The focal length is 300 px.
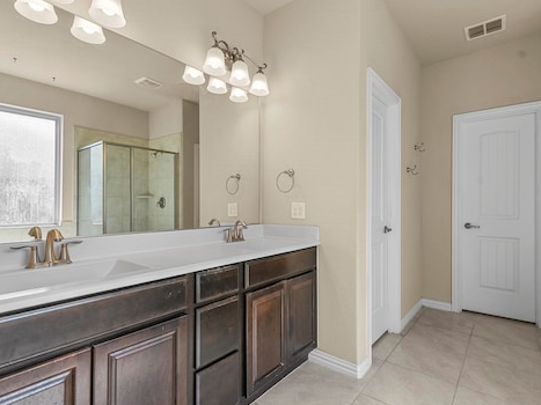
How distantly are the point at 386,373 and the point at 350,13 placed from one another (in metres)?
2.44

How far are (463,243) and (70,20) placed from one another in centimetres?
363

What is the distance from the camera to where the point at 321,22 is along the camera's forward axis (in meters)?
2.17

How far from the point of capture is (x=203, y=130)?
2132mm

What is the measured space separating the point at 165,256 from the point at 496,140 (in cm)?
320

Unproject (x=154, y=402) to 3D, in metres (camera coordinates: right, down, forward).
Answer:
(-0.45, 0.79, 1.21)

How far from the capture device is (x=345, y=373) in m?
2.02

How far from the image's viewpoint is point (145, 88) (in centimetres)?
183

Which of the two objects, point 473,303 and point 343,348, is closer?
point 343,348

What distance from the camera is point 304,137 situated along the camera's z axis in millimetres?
2249

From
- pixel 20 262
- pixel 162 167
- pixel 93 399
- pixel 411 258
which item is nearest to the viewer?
pixel 93 399

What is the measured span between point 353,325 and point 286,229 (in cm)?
82

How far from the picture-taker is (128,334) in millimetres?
1146

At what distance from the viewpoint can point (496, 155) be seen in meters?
2.91

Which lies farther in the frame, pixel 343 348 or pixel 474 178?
pixel 474 178

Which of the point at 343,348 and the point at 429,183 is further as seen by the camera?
the point at 429,183

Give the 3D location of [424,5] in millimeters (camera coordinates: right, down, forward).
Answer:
(1222, -1560, 2359)

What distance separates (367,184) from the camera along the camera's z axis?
82.1 inches

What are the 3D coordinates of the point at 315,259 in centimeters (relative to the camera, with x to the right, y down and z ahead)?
(33, 41, 216)

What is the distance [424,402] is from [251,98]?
93.6 inches

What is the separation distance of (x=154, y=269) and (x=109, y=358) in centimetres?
33

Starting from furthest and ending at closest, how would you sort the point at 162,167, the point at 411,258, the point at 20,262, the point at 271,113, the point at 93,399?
the point at 411,258
the point at 271,113
the point at 162,167
the point at 20,262
the point at 93,399

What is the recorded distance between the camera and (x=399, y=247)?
8.68 ft
